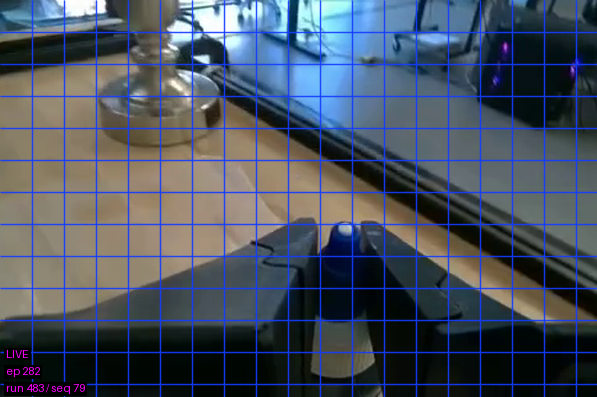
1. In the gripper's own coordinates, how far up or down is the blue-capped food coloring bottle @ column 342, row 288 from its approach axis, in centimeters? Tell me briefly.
Looks like 0.2 cm down.
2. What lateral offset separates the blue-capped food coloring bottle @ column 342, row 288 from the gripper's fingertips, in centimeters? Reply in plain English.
For the blue-capped food coloring bottle @ column 342, row 288: 0.2 cm to the left.
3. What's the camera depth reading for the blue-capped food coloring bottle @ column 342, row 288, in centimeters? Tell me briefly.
About 9.3 cm.
